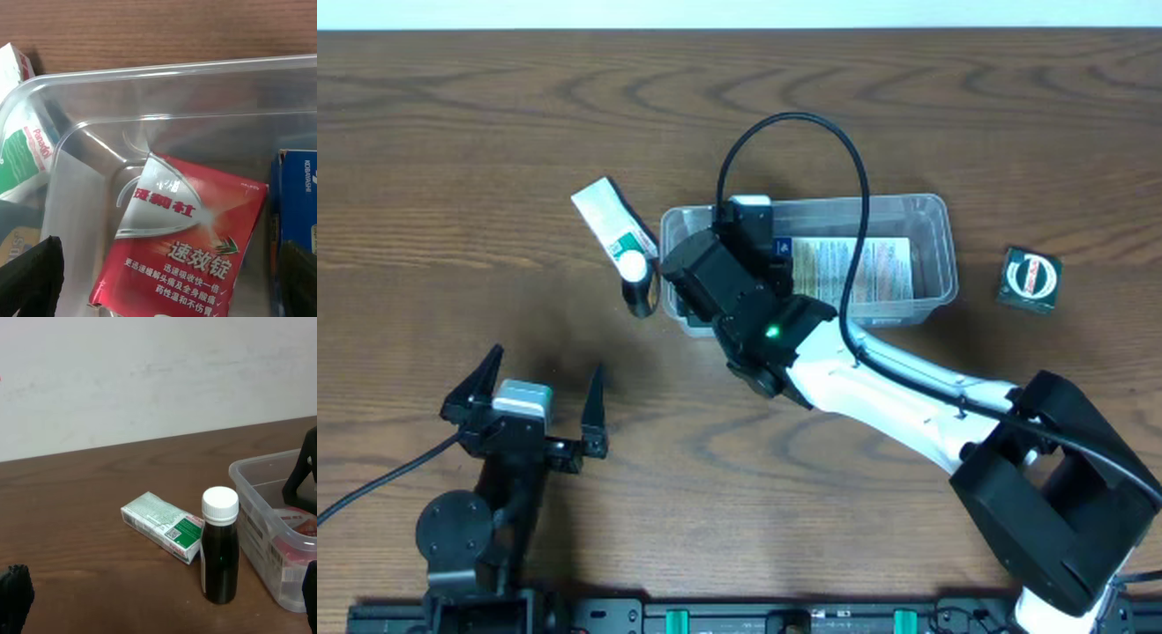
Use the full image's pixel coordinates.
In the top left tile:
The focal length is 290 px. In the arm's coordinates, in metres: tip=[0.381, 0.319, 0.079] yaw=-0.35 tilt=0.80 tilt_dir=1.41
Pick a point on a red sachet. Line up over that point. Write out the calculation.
Red sachet: at (180, 238)
Spot straight below the gripper: (187, 262)
Offset right in the image ≈ -0.003 m
Offset up in the image ≈ 0.012 m
Image right, in the arm's axes = (cos(yaw), sin(yaw)) = (cos(-0.35), sin(-0.35)) = (0.939, -0.343)
Image up, in the arm's axes = (-sin(yaw), cos(yaw)) = (0.343, 0.939)
Move = offset right * image right + offset up * image up = -0.003 * (0.939, -0.343) + 0.012 * (0.343, 0.939) = (0.001, 0.012) m
Target = tip + move = (0.381, 0.319) + (0.001, 0.012) = (0.382, 0.331) m
Distance to move = sqrt(0.001^2 + 0.012^2) = 0.012 m
Already lined up (within 0.02 m)? 0.012 < 0.02, so yes
